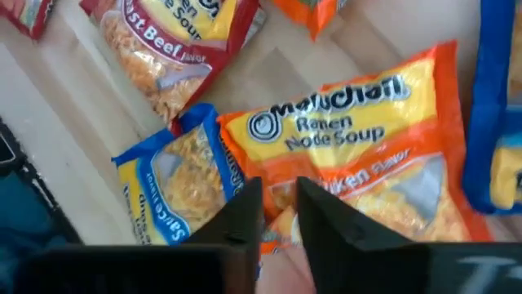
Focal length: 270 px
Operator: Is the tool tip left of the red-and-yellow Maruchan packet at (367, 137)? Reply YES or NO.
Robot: YES
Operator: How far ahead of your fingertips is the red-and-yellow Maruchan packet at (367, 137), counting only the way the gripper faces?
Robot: 1.8 inches
